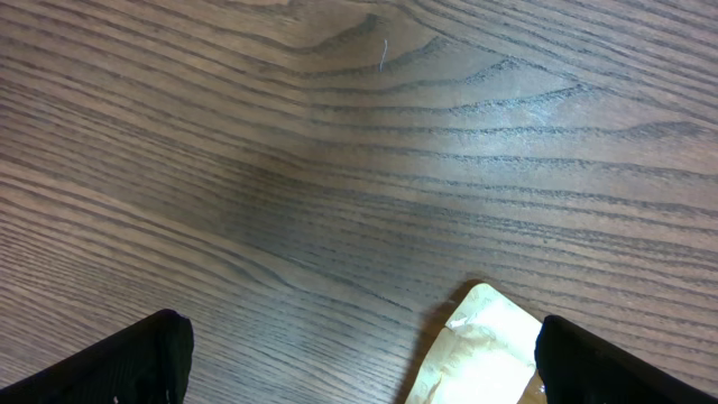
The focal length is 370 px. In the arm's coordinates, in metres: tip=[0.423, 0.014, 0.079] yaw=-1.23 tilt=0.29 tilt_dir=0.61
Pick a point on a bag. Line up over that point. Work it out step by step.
Bag: at (477, 354)
Spot straight below the gripper: (371, 242)
Offset right in the image ≈ 0.050 m
Offset up in the image ≈ -0.048 m
Image right, in the arm's axes = (cos(yaw), sin(yaw)) = (cos(-1.23), sin(-1.23)) = (0.334, -0.942)
Image up, in the arm's axes = (-sin(yaw), cos(yaw)) = (0.942, 0.334)
Move = offset right × image right + offset up × image up = 0.050 × (0.334, -0.942) + (-0.048) × (0.942, 0.334) = (-0.029, -0.063) m
New position = tip + move = (0.423, 0.014) + (-0.029, -0.063) = (0.394, -0.049) m
Distance to move = √((-0.029)² + (-0.063)²) = 0.069 m
Already lined up (within 0.02 m)? 0.069 ≥ 0.02, so no
